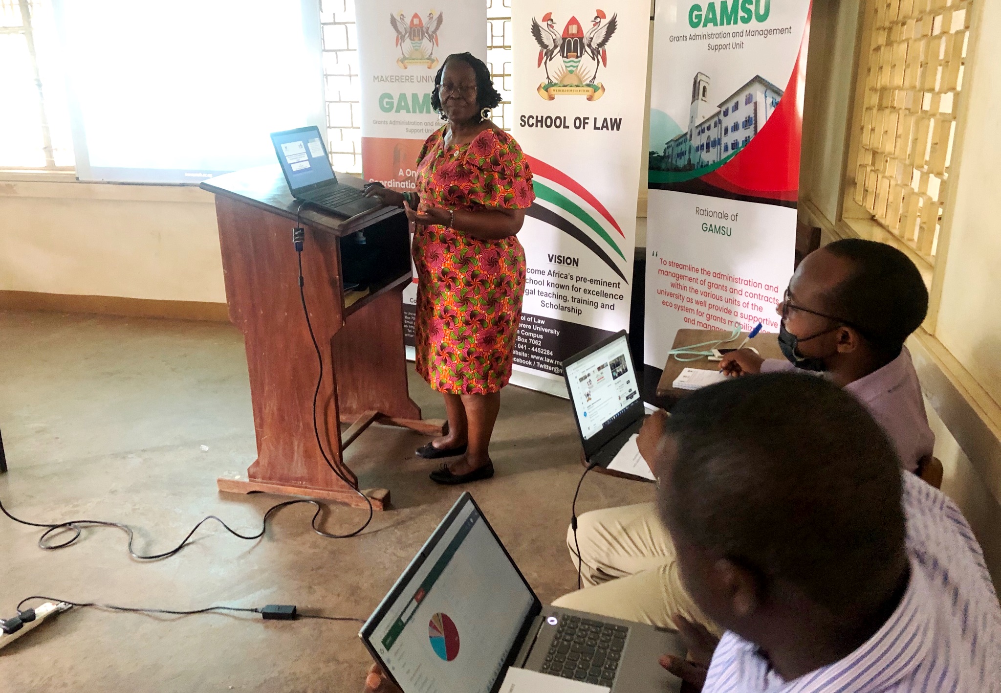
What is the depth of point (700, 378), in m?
1.93
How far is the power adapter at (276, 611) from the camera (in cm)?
211.3
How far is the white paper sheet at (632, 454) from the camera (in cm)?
172.7
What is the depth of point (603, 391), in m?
1.91
